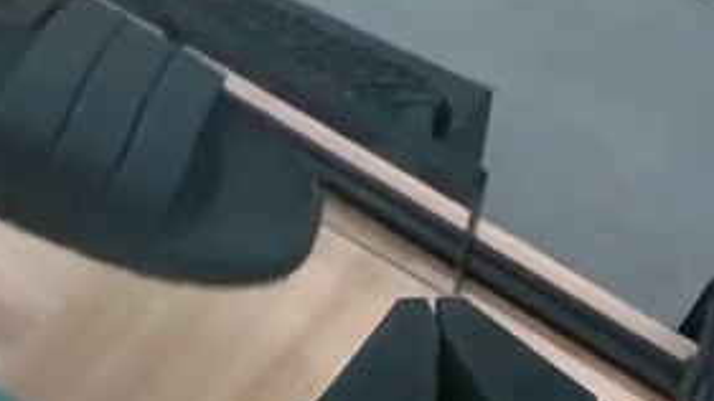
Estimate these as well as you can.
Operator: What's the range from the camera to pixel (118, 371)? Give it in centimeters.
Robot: 47.7
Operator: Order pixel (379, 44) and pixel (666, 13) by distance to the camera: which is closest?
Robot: pixel (379, 44)
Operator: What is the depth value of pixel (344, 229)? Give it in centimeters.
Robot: 56.9
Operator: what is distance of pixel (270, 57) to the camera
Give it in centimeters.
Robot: 103.6
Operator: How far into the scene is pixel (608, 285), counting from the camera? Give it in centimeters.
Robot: 151.8
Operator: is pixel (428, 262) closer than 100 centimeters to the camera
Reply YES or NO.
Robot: YES
